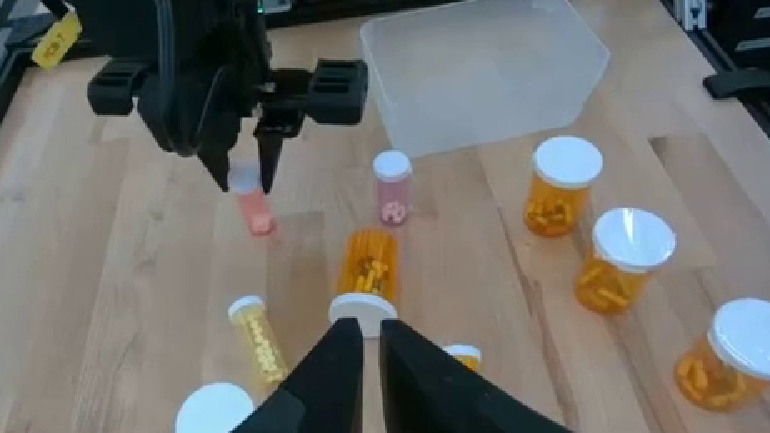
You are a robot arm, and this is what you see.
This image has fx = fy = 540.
> From the tips of the fingers, how far is it to the big white cap at (x=760, y=338)?
The distance separating the big white cap at (x=760, y=338) from the fingertips is 27.6 cm.
> does the gripper need to shift right to line up with the small pinkish bottle at (x=390, y=162)
(yes/no)
Yes.
> How far forward along the gripper's axis does the small pinkish bottle at (x=390, y=162) sit relative to the gripper's fingertips?
Along where the gripper points, the separation between its tips and the small pinkish bottle at (x=390, y=162) is 29.5 cm.
